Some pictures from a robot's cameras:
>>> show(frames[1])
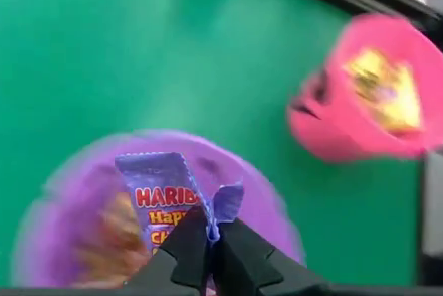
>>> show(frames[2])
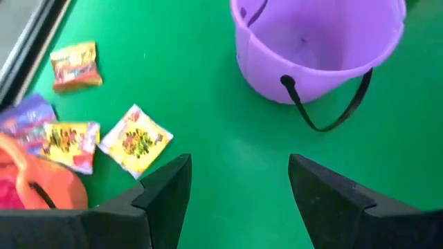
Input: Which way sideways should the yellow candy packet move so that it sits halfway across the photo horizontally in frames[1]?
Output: Left.
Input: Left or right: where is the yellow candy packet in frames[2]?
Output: Left.
